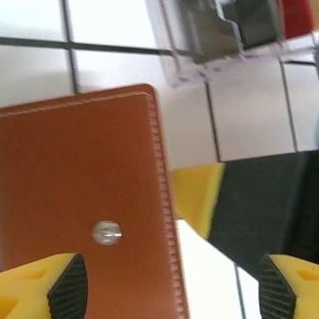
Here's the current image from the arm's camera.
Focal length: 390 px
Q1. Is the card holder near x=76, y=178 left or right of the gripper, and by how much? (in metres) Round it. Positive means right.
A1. -0.04

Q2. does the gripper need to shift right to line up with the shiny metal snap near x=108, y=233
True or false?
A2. false

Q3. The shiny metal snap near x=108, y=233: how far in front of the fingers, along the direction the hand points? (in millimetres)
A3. 43

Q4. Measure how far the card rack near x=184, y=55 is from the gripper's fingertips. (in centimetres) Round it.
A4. 17

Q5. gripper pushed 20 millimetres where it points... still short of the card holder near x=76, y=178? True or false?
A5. true

